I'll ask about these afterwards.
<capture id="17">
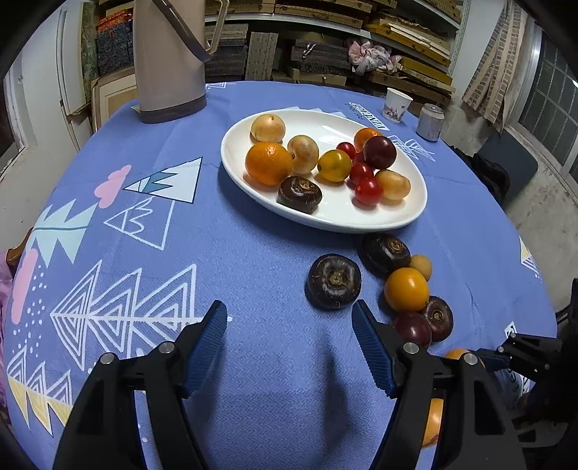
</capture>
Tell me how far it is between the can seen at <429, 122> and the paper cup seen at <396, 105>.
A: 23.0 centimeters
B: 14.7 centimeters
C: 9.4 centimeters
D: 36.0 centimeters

C

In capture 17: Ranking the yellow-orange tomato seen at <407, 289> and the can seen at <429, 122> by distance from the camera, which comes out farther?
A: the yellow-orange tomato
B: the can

B

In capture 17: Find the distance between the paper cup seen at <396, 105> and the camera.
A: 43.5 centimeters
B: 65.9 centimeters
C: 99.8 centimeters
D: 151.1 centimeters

A

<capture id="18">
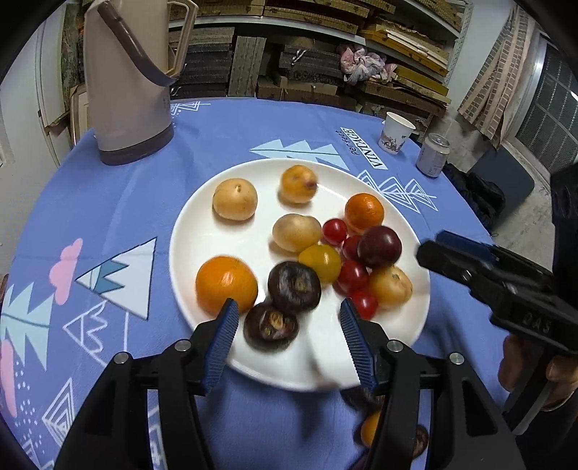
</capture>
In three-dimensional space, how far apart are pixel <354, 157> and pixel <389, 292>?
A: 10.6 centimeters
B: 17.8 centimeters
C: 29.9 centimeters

C

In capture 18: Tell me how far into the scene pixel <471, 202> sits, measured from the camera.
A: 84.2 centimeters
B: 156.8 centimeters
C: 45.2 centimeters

A

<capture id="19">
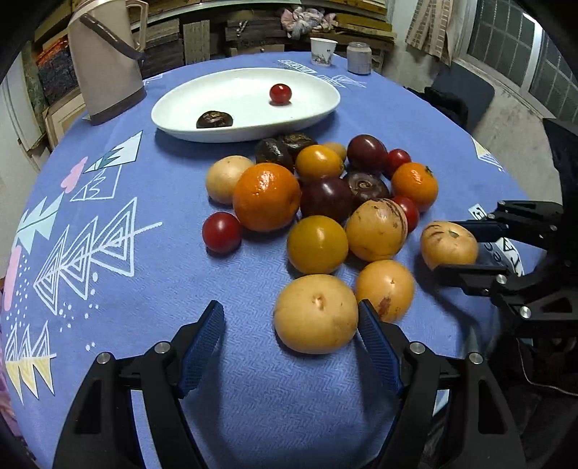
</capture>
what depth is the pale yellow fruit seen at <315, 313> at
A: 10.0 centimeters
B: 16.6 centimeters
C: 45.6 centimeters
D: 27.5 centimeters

A

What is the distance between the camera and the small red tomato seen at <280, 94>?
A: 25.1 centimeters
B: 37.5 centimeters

A

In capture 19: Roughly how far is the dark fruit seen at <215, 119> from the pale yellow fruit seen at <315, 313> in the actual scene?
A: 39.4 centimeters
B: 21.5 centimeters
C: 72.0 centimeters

B

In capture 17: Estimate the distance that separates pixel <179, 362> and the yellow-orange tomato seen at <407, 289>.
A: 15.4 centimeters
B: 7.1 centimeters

A

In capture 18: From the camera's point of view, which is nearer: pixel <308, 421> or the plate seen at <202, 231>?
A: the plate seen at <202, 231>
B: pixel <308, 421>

B

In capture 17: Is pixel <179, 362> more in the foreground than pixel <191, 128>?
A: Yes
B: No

A

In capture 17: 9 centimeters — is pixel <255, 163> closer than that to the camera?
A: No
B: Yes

A

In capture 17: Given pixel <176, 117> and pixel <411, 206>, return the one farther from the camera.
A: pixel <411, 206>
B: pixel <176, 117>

B

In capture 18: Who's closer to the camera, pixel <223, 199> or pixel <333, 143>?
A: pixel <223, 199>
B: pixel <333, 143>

A

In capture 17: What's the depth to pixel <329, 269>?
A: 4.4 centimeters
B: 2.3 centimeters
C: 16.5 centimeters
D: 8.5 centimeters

C

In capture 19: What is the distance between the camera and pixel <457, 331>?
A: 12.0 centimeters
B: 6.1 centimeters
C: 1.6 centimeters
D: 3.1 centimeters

A

